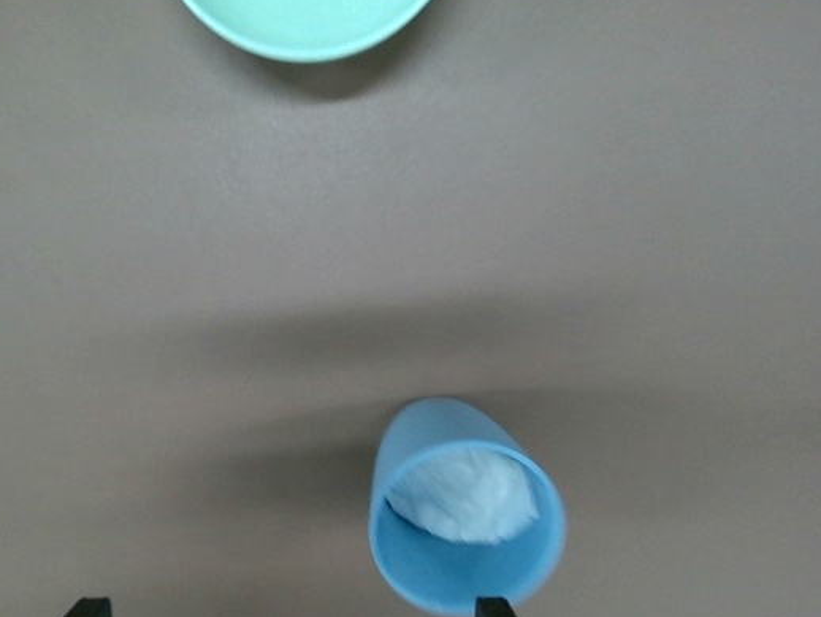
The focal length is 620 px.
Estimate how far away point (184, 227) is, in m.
0.325
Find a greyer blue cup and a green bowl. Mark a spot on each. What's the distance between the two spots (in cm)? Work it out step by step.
Greyer blue cup: pixel (441, 576), depth ≈ 28.6 cm
Green bowl: pixel (289, 26), depth ≈ 28.0 cm
Difference across the image ≈ 26.3 cm
Depth difference = 28.6 - 28.0 = 0.6 cm
Total distance = √(difference across the image² + depth difference²) = √(26.3² + 0.6²) = 26.3 cm
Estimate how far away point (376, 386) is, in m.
0.343
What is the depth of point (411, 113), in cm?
30.7
